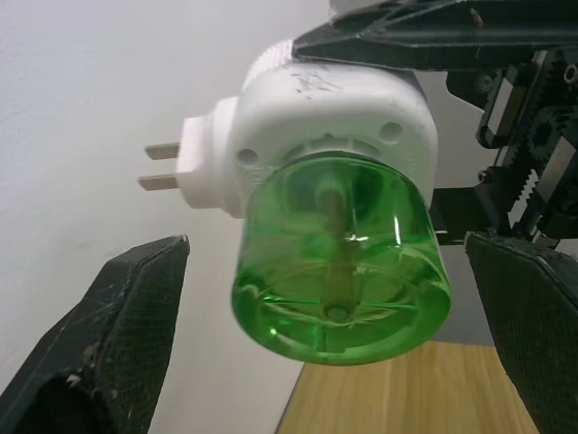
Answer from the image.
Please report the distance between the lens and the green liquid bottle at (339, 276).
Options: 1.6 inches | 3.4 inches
3.4 inches
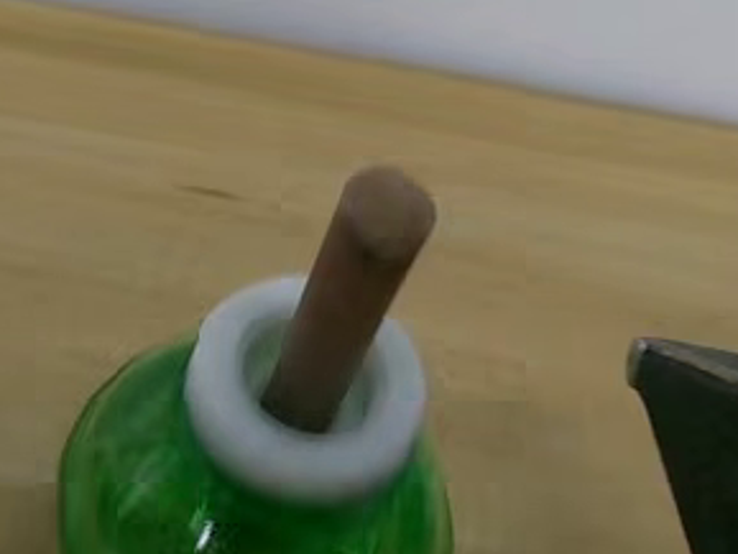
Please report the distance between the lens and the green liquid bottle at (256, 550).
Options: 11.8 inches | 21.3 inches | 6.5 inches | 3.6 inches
3.6 inches
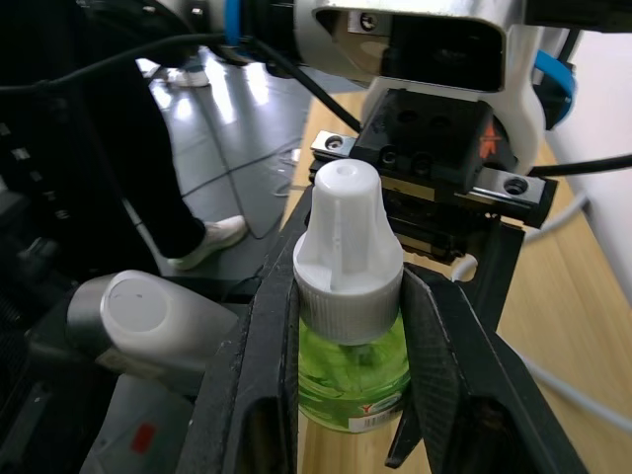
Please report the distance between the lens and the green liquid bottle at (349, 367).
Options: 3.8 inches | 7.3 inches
3.8 inches
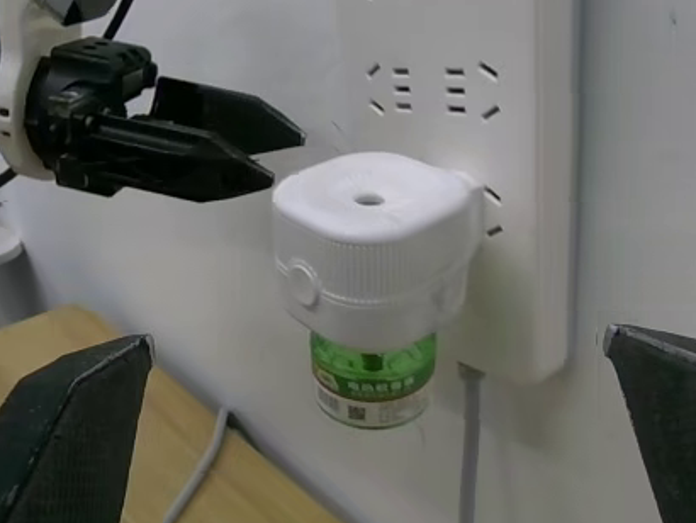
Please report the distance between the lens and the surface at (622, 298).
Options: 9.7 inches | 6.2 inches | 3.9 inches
9.7 inches
